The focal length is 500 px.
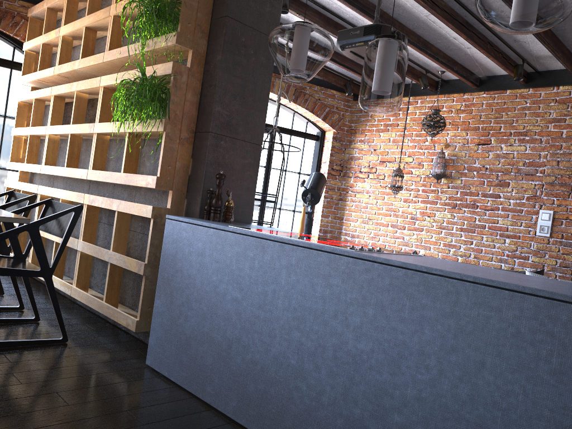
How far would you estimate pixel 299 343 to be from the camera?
194cm

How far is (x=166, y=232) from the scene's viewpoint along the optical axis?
2690mm

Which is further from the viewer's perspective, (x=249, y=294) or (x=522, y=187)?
(x=522, y=187)

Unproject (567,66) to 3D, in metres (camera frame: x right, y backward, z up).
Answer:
(2.54, -4.47, 1.36)

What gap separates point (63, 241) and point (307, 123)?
4.46m

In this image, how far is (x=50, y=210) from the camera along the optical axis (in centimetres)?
316

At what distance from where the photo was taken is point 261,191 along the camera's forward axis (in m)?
6.55

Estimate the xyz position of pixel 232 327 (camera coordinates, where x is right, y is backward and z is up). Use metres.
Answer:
(-0.24, -2.23, -0.50)

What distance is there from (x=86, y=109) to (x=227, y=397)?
291 cm

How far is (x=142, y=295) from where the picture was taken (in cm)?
283

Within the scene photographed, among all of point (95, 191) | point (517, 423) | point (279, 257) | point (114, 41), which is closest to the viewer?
point (517, 423)

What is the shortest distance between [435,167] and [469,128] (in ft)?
1.85

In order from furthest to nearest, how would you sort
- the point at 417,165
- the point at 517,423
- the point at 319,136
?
1. the point at 319,136
2. the point at 417,165
3. the point at 517,423

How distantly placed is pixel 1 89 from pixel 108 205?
40.6 metres

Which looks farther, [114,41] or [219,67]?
[114,41]

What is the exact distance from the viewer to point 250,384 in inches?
83.2

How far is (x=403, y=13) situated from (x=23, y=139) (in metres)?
3.75

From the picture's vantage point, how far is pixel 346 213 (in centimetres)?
666

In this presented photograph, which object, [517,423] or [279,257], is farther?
[279,257]

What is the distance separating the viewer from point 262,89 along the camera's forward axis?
10.1 feet

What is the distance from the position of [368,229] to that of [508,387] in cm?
503

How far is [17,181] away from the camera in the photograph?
178 inches

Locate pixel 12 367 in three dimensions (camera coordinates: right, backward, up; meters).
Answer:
(-1.35, -2.43, -0.74)
